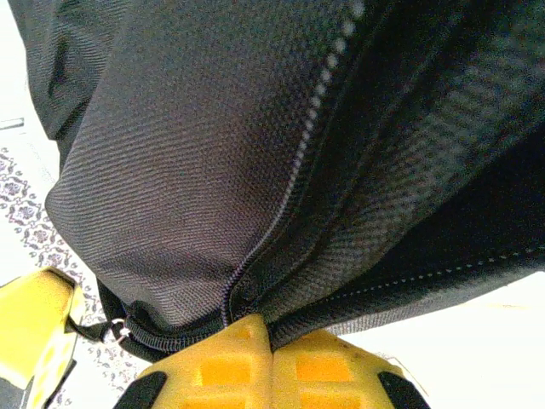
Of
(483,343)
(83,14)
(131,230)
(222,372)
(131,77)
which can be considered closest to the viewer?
(222,372)

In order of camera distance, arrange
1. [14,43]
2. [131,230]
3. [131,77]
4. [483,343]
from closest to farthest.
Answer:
[131,77]
[131,230]
[483,343]
[14,43]

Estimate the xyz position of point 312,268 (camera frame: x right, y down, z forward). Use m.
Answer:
(0.009, 0.014, 0.079)

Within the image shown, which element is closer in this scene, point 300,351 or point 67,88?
point 300,351

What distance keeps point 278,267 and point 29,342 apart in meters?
0.112

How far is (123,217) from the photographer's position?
4.55 inches

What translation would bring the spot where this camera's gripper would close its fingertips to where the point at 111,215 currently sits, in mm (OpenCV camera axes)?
(-57, -33, 23)

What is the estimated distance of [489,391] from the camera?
255 mm

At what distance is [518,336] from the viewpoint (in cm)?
22.3

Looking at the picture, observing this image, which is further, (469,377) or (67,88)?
(469,377)

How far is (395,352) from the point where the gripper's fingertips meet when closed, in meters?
0.253

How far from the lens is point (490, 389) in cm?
25.3

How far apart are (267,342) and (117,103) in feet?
0.267

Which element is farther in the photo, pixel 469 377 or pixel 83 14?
pixel 469 377

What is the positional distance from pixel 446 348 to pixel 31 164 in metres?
0.878

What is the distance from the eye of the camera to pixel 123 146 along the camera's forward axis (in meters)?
0.104

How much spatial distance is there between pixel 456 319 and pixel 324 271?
0.222 metres

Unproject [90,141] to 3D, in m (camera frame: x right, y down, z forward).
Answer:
(-0.060, -0.022, 0.109)

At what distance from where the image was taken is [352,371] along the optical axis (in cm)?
6.4

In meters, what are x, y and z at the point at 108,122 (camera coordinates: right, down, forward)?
(-0.052, -0.027, 0.105)

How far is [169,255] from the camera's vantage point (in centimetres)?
11.4

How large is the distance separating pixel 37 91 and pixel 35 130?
0.566 metres

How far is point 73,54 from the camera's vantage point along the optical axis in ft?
0.701

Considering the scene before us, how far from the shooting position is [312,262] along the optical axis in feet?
0.260

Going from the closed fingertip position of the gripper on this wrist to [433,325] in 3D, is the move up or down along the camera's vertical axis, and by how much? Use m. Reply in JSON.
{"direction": "down", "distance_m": 0.058}

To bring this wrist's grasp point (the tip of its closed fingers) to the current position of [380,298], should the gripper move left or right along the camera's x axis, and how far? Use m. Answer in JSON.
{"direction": "right", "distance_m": 0.023}

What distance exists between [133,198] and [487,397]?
0.301 m
